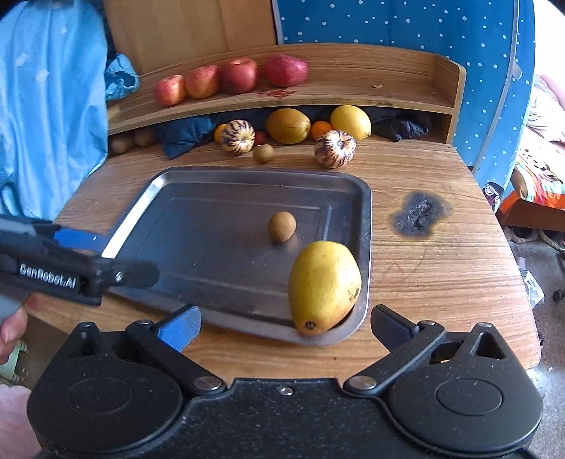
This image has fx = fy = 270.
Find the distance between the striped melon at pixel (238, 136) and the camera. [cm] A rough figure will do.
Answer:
35 centimeters
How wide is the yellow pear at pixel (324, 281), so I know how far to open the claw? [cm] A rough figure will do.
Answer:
5 centimeters
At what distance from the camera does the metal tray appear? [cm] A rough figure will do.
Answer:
30 centimeters
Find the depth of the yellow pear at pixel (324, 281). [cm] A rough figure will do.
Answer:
17 centimeters
